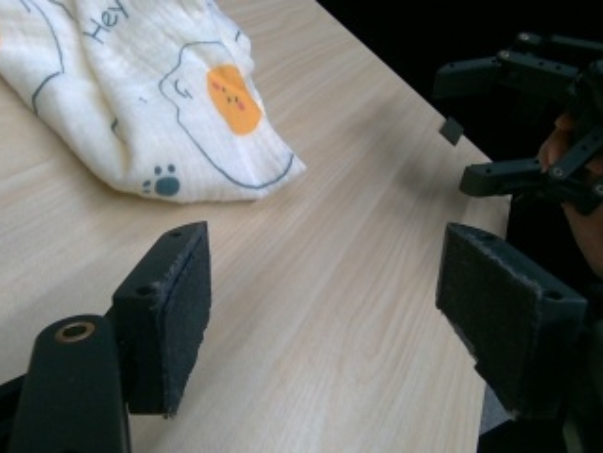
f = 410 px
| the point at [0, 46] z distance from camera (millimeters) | 167 |
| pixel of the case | no case visible |
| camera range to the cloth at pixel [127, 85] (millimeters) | 174 |
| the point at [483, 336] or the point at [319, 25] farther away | point at [319, 25] |
